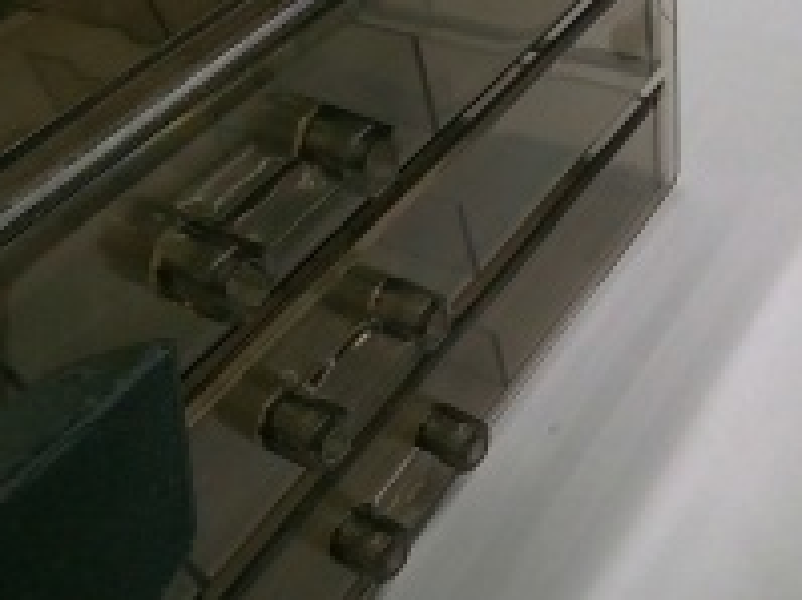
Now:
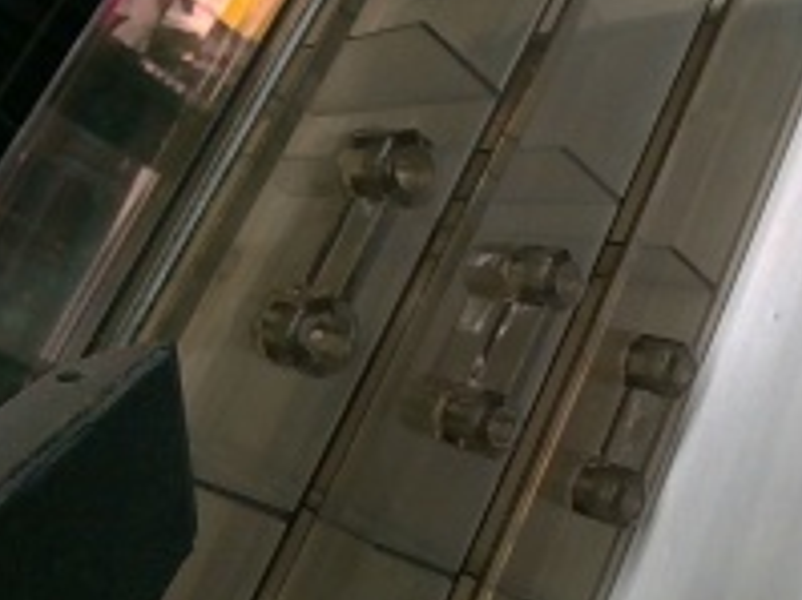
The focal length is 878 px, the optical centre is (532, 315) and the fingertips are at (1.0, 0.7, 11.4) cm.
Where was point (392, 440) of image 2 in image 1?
[206, 433]
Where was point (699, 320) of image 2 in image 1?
[485, 409]
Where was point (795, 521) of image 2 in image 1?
out of view
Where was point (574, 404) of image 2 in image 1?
[371, 451]
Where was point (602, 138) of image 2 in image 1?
[483, 215]
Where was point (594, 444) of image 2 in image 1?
[369, 494]
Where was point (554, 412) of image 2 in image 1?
[357, 451]
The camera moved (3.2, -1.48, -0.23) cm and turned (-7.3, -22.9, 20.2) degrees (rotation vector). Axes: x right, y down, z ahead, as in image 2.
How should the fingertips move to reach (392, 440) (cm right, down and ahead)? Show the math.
In image 1: (206, 433)
Lens distortion: small
With the camera's turn undone = (206, 433) rotated by (7.3, 22.9, -20.2) degrees = (603, 356)
Shift in x = 603 − 392 = 211 px
Pixels from centre = 603 − 532 = 71 px
Depth = (focal length × move right − pixels from centre × move ahead) ÷ shift = (878 × 3.2 − 71 × (-0.23)) ÷ 211 = (2809.6 − (-16.33)) ÷ 211 = 2825.93 ÷ 211 = 13.4 cm
Right of the camera = (x − centre x) × depth ÷ focal length = (392 − 532) × 13.4 ÷ 878 = -2.1 cm
Down from the camera = (y − centre y) × depth ÷ focal length = (440 − 315) × 13.4 ÷ 878 = 1.9 cm
Offset = (right, down, depth) − fingertips = (-2.1, 1.9, 13.4) − (1.0, 0.7, 11.4) = (-3.1, 1.2, 2.0) cm
Would closing now pinch that exact spot? no
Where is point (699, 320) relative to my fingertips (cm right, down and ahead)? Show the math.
In image 1: (485, 409)
Lens distortion: small
With the camera's turn undone = (485, 409) rotated by (7.3, 22.9, -20.2) degrees = (859, 246)
Shift in x = 859 − 699 = 160 px
Pixels from centre = 859 − 532 = 327 px
Depth = (focal length × move right − pixels from centre × move ahead) ÷ shift = (878 × 3.2 − 327 × (-0.23)) ÷ 160 = (2809.6 − (-75.21)) ÷ 160 = 2884.81 ÷ 160 = 18.0 cm
Right of the camera = (x − centre x) × depth ÷ focal length = (699 − 532) × 18.0 ÷ 878 = 3.4 cm
Down from the camera = (y − centre y) × depth ÷ focal length = (320 − 315) × 18.0 ÷ 878 = 0.1 cm
Offset = (right, down, depth) − fingertips = (3.4, 0.1, 18.0) − (1.0, 0.7, 11.4) = (2.4, -0.6, 6.6) cm
Would closing now pinch that exact spot? no
